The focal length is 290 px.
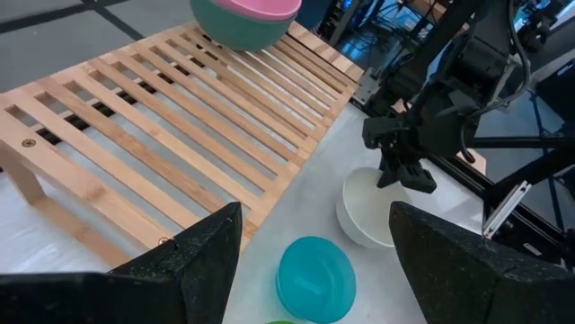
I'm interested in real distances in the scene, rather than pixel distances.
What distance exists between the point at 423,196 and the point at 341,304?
1.259ft

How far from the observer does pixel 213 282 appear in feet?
0.254

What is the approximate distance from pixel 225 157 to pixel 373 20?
317.8 centimetres

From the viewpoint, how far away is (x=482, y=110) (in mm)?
351

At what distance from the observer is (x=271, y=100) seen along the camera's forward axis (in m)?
0.384

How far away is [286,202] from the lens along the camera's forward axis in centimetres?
52.3

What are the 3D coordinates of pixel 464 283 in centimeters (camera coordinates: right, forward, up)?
(4.1, 6.7, -2.8)

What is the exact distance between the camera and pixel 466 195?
0.754m

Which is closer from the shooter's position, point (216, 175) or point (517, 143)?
point (216, 175)

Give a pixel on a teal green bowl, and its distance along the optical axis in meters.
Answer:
[235,33], 0.367 meters

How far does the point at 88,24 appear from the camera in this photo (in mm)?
1802

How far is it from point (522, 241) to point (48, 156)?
1006mm

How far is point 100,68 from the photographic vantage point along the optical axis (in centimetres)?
30.6

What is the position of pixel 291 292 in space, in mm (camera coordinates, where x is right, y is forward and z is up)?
(2, 420, -184)

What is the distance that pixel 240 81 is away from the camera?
0.381m

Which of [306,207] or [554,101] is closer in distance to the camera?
[306,207]

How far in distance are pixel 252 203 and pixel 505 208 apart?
2.144 ft

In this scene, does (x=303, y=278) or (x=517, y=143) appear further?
(x=517, y=143)
